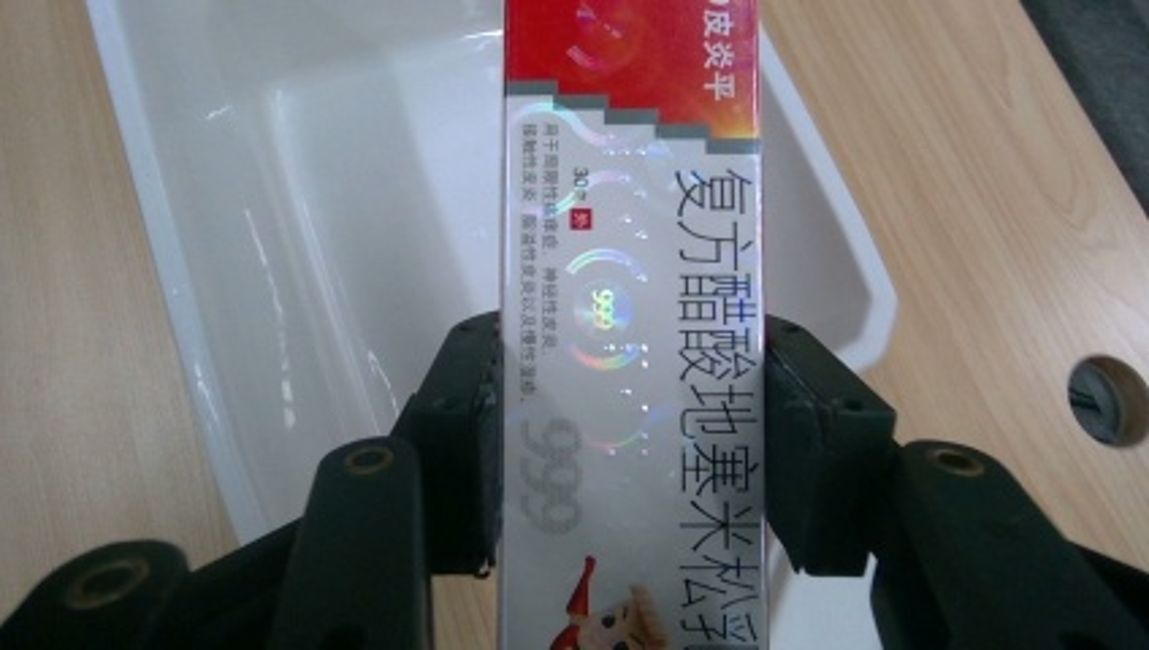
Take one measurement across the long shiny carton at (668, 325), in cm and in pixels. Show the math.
Real span ≈ 3.8 cm
Edges: (502, 325), (762, 325)
Apparent span = 762 - 502 = 260 px
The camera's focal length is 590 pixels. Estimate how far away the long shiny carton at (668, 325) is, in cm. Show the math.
Distance from the camera = focal length × real span / apparent span = 590 × 3.8 / 260 = 8.6 cm
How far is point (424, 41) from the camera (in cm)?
30.3
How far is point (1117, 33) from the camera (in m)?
1.246
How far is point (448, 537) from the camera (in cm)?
7.7
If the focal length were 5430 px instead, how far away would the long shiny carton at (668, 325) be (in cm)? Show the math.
Distance from the camera = focal length × real span / apparent span = 5430 × 3.8 / 260 = 79.4 cm
